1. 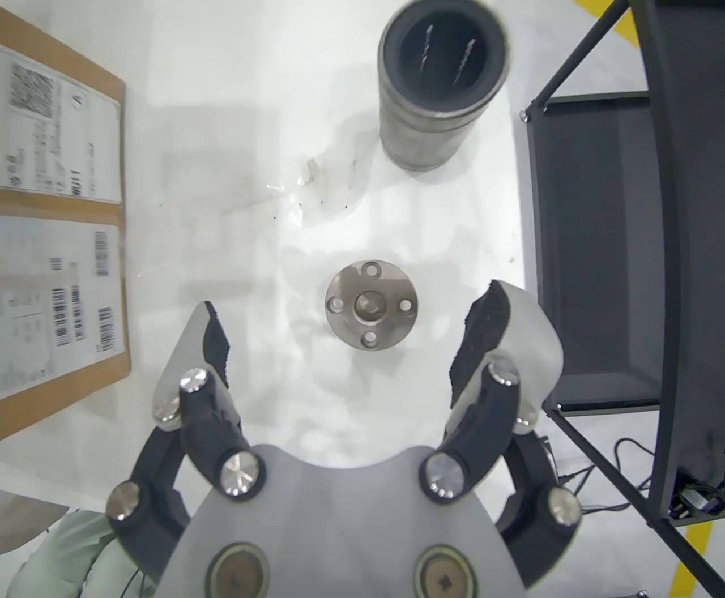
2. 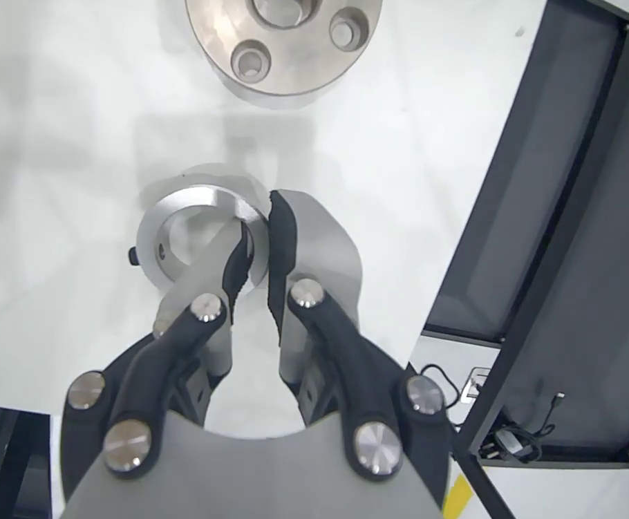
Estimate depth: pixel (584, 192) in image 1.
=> 623 millimetres
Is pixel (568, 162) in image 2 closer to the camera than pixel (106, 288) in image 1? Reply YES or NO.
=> NO
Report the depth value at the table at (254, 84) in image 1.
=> 176 millimetres
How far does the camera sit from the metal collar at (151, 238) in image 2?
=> 117 millimetres
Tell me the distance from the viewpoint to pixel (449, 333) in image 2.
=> 889 millimetres
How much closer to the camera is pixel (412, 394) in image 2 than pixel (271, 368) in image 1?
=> 126 millimetres
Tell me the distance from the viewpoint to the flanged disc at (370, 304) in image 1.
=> 159 millimetres
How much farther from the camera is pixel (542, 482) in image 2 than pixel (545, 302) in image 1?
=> 593 millimetres
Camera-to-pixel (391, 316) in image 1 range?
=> 158 millimetres
